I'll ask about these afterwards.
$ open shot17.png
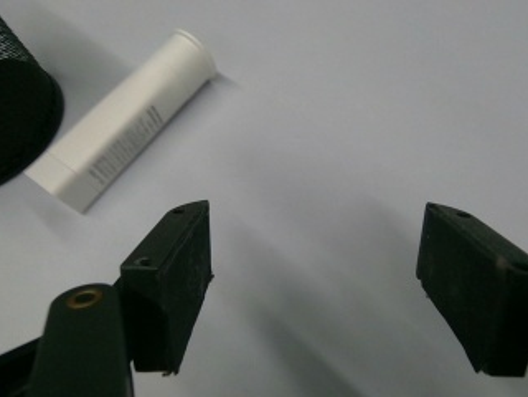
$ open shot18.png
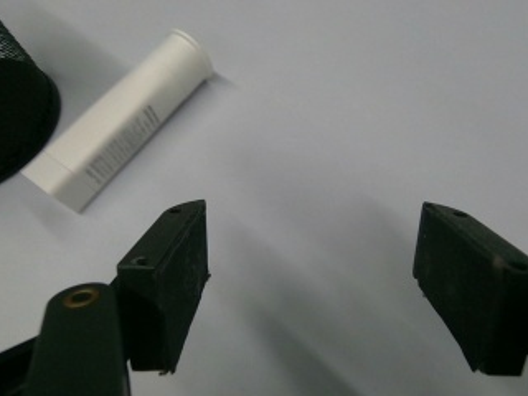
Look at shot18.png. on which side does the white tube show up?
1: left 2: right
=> 1
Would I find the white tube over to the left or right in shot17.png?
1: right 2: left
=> 2
